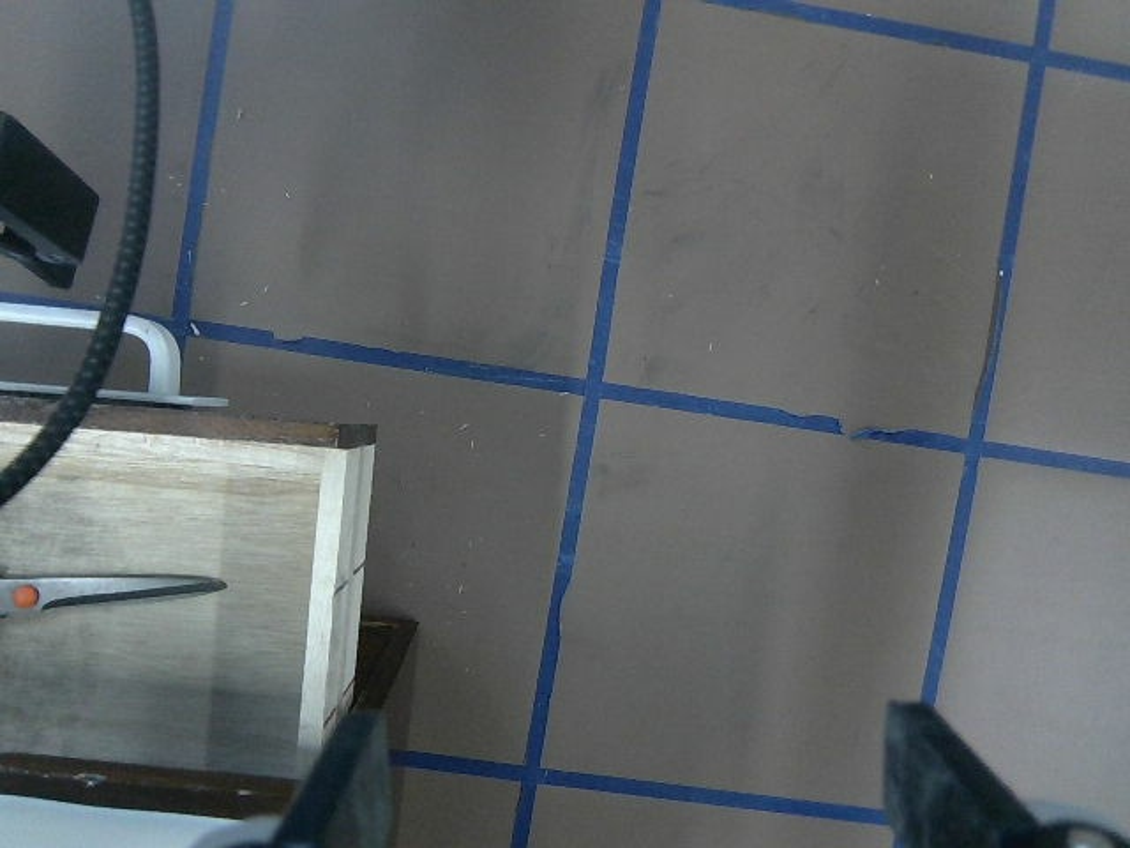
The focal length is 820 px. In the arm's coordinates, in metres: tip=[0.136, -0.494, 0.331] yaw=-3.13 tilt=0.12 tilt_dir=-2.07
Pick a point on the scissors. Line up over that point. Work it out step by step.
Scissors: at (22, 592)
Spot straight below the gripper: (561, 525)
Gap right in the image ≈ -0.244 m
Gap up in the image ≈ -0.009 m
Image right, in the arm's axes = (cos(yaw), sin(yaw)) = (cos(-3.13), sin(-3.13)) = (-1.000, -0.012)
Image up, in the arm's axes = (-sin(yaw), cos(yaw)) = (0.012, -1.000)
Move = gap right × image right + gap up × image up = -0.244 × (-1.000, -0.012) + (-0.009) × (0.012, -1.000) = (0.244, 0.012) m
Target = tip + move = (0.136, -0.494) + (0.244, 0.012) = (0.380, -0.482) m
Distance to move = √(0.244² + 0.012²) = 0.244 m
Lined up already (within 0.02 m)? 0.244 ≥ 0.02, so no
